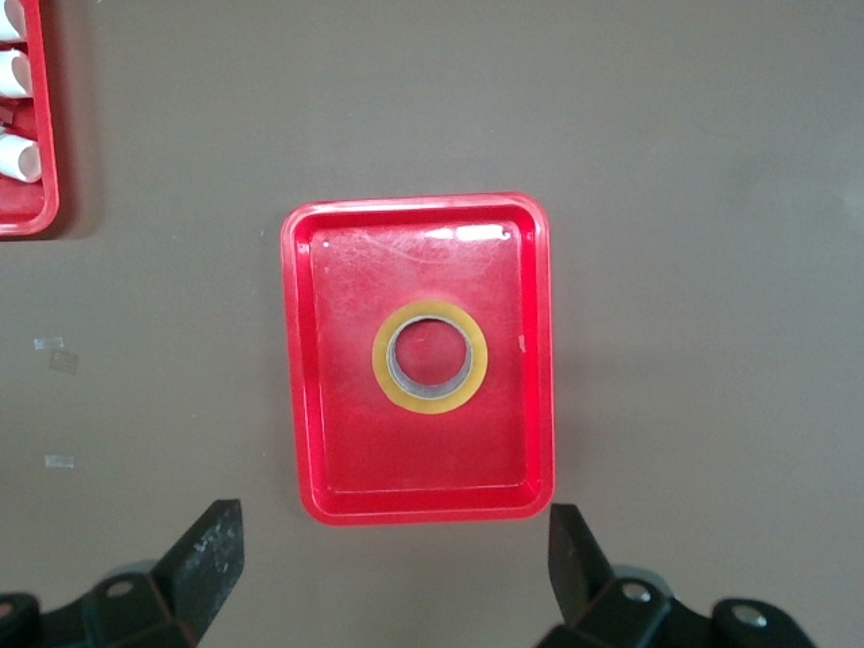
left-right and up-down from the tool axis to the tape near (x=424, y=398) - 3 mm right, 52 mm down
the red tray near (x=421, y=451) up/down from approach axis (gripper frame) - 122 mm down
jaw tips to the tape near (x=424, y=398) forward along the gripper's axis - 346 mm
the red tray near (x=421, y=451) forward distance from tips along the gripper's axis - 391 mm
